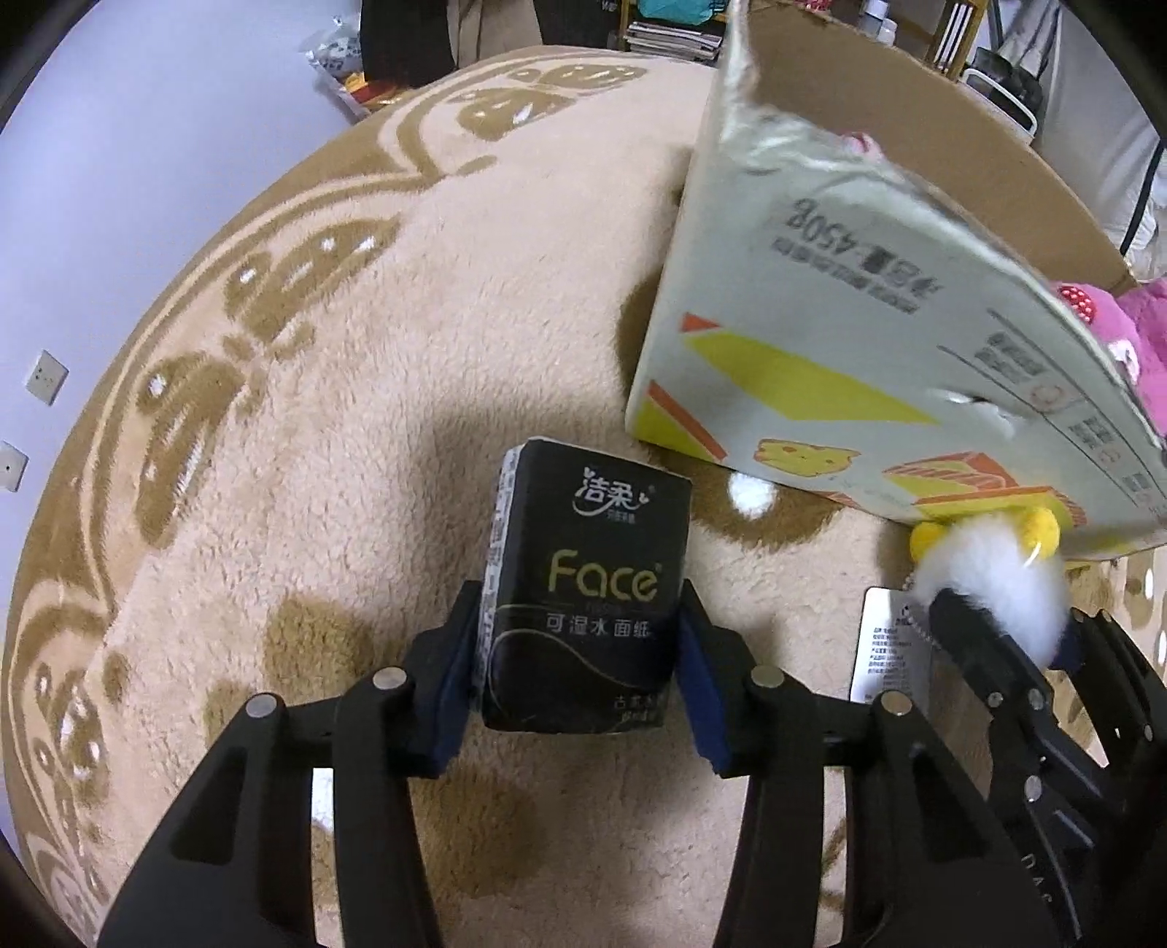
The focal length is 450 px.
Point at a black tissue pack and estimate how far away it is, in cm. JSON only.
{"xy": [583, 591], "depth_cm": 9.2}
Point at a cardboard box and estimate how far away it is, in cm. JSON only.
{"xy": [838, 350], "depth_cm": 6.6}
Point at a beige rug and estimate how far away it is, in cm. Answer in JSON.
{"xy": [328, 437], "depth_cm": 13.9}
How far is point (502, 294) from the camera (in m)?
0.159
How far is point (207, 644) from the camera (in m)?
0.110
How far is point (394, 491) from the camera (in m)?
0.134
